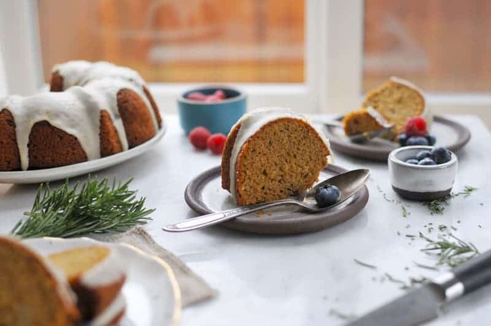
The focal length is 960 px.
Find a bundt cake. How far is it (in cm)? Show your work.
Location: (95, 73)
Opposite edges: (52, 69), (148, 89)
Size in the image = sqrt((148 - 52)**2 + (89 - 69)**2) = 98 px
Actual size ~ 10.2 cm
Distance = focal length * actual size / size in the image = 960 * 10.2 / 98 = 99.9 cm
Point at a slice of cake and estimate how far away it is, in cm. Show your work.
Location: (272, 156)
Opposite edges: (221, 178), (322, 134)
Size in the image = sqrt((322 - 221)**2 + (178 - 134)**2) = 110 px
Actual size ~ 9.2 cm
Distance = focal length * actual size / size in the image = 960 * 9.2 / 110 = 80.3 cm
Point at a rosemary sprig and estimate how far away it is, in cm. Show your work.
Location: (83, 210)
Opposite edges: (11, 231), (153, 210)
Size in the image = sqrt((153 - 11)**2 + (231 - 210)**2) = 144 px
Actual size ~ 11.6 cm
Distance = focal length * actual size / size in the image = 960 * 11.6 / 144 = 77.3 cm
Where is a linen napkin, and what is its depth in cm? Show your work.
Location: (177, 266)
Opposite edges: (97, 235), (210, 298)
Size in the image = sqrt((210 - 97)**2 + (298 - 235)**2) = 129 px
Actual size ~ 9.5 cm
Distance = focal length * actual size / size in the image = 960 * 9.5 / 129 = 70.7 cm
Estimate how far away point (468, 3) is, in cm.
131.3
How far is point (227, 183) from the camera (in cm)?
82.4
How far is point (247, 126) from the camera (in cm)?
80.6
